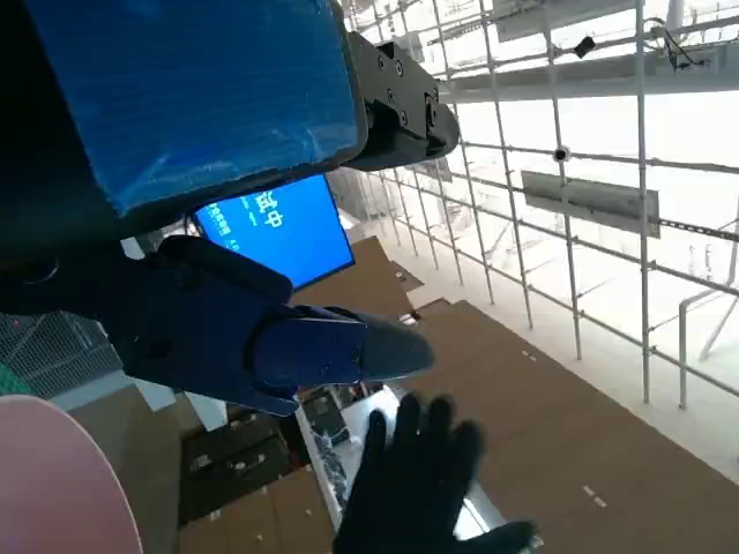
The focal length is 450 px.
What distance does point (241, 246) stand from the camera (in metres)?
1.184

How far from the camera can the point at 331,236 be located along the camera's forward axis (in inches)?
50.54

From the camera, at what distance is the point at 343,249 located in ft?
4.289
